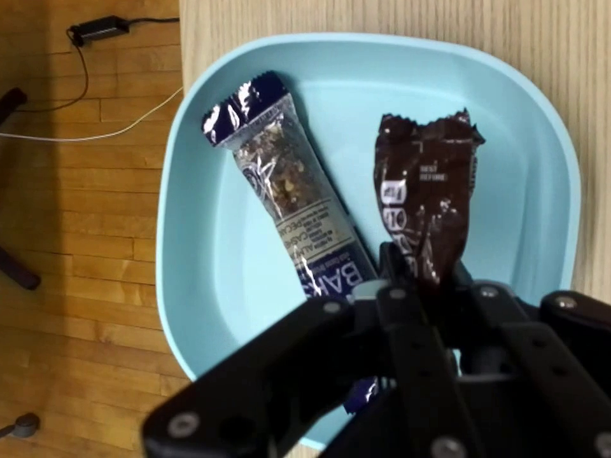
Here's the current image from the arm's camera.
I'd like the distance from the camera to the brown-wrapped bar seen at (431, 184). Roughly 131 millimeters.
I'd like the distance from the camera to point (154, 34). Roughly 1208 millimeters.
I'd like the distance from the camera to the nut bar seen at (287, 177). Roughly 219 millimeters.
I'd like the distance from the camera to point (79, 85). Roughly 1314 millimeters.
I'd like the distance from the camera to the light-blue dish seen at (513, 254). Roughly 207 millimeters.
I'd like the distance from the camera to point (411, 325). Roughly 104 millimeters.
